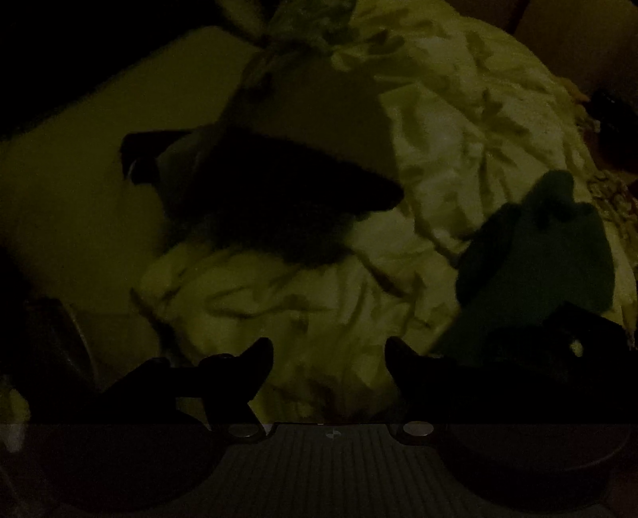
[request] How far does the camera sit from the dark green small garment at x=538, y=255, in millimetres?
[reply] 319 millimetres
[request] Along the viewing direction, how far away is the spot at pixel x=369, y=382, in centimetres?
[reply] 25.2 centimetres
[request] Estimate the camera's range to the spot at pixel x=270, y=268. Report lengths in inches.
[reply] 10.9 inches
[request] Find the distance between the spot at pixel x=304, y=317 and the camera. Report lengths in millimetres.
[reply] 271 millimetres
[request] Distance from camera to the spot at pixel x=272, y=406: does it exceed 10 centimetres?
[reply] Yes
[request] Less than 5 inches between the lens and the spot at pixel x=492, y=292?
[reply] No
